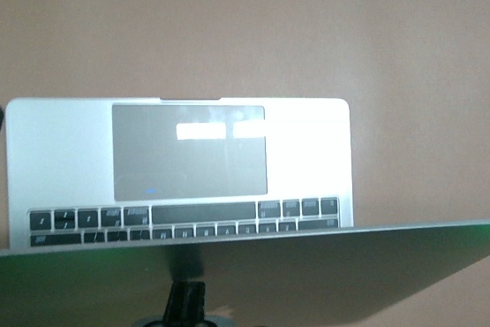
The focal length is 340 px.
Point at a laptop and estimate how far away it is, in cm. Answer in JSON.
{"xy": [116, 170], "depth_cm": 29.3}
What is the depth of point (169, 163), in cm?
30.1
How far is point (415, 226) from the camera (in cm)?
15.7
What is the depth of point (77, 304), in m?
0.18
